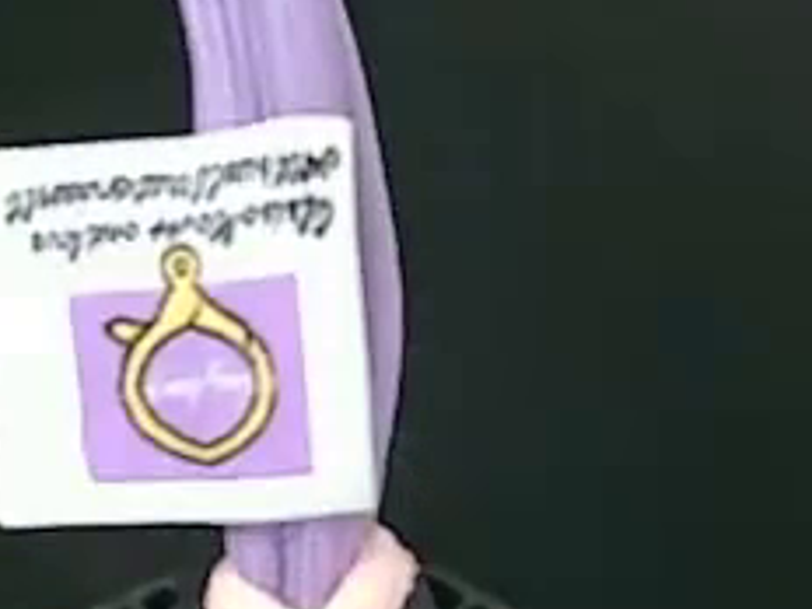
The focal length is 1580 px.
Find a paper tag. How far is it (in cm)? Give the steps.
Pixel: (166, 281)
Edge pixels: (158, 140), (184, 521)
Size in the image = √((184 − 158)² + (521 − 140)²) = 382 px
Actual size ≈ 2.9 cm
Distance from the camera = focal length × actual size / size in the image = 1580 × 2.9 / 382 = 12.0 cm
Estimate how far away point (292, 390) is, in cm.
12.1
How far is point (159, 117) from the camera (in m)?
0.458
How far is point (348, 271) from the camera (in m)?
0.120
